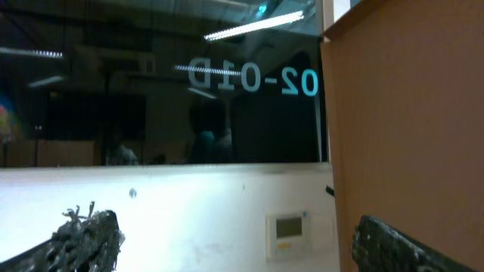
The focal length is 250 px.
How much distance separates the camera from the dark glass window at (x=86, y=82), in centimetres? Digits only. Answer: 58.4
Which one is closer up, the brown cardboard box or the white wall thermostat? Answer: brown cardboard box
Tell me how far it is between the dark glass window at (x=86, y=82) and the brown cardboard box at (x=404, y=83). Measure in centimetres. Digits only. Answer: 74.4
